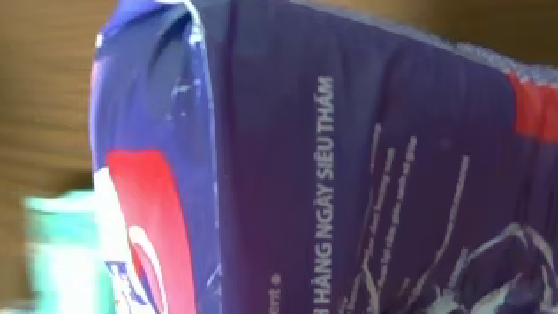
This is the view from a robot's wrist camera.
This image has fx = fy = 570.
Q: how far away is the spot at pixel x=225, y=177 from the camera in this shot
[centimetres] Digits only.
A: 8
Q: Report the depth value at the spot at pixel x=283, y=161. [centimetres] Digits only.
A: 8
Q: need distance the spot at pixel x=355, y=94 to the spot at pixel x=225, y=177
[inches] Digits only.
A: 1
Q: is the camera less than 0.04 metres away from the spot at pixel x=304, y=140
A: no
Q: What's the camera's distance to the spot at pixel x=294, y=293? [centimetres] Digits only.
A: 8
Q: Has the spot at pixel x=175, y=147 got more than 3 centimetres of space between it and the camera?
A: yes
